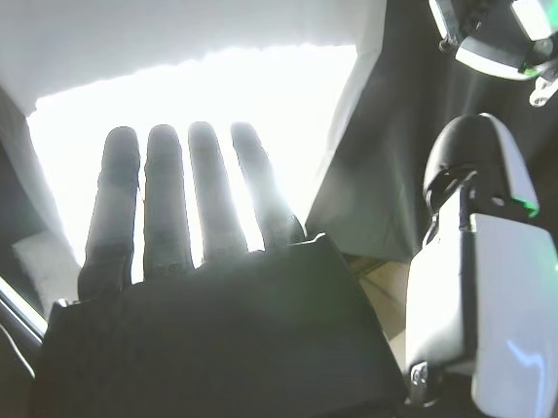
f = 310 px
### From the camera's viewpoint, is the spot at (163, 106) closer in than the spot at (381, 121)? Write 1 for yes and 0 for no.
1

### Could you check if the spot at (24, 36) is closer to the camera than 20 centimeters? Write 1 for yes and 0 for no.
0

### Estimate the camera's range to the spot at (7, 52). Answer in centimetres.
About 27.8 centimeters.

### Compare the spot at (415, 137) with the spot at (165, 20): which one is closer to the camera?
The spot at (165, 20).

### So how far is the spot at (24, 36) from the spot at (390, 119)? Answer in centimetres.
About 56.6 centimeters.

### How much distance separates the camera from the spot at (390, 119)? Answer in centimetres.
About 61.4 centimeters.

